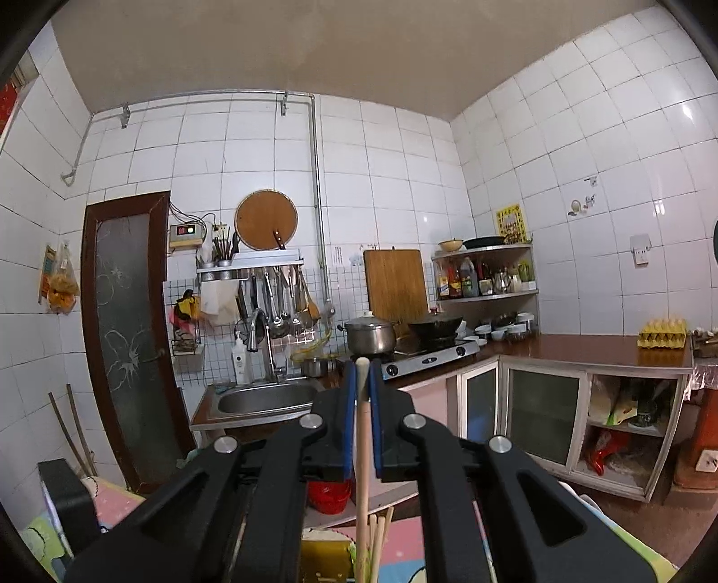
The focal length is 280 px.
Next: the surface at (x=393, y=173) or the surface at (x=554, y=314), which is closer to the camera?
The surface at (x=554, y=314)
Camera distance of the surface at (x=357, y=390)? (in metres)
Around 0.11 m
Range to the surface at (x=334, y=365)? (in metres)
Around 1.46 m
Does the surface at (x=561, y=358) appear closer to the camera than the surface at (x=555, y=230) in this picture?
Yes
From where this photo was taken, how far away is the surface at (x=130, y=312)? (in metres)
Around 1.18 m
